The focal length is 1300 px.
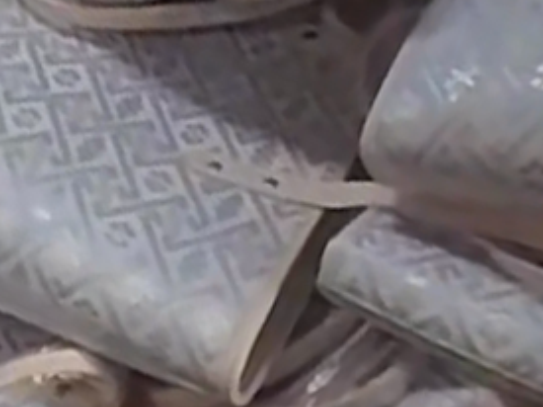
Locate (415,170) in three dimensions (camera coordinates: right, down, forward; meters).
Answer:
(0.064, -0.015, 0.594)

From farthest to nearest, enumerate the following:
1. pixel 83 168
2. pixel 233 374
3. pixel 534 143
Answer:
pixel 83 168, pixel 233 374, pixel 534 143

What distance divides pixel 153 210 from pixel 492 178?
18.6cm

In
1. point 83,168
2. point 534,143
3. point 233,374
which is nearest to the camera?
point 534,143

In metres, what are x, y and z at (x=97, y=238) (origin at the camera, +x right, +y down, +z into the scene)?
(-0.089, 0.018, 0.663)

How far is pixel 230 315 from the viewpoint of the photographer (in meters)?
0.635

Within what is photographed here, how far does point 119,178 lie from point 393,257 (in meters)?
0.162

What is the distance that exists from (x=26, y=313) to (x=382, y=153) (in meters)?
0.208

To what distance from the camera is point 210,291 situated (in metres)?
0.641

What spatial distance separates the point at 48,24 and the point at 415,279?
0.298 m

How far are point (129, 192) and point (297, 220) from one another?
0.090 m

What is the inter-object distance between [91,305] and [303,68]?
8.21 inches

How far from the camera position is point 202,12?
0.783 meters

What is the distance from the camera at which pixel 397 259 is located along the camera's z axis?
2.011 feet

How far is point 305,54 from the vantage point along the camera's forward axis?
77.7 centimetres

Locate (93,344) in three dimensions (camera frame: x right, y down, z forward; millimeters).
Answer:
(-90, 72, 656)

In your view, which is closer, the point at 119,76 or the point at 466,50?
the point at 466,50

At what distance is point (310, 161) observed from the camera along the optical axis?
0.703 m

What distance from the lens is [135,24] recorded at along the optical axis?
30.96 inches

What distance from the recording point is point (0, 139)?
27.38 inches

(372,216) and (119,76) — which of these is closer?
(372,216)

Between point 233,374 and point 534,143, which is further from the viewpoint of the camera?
point 233,374

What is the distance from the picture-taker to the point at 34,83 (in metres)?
0.736
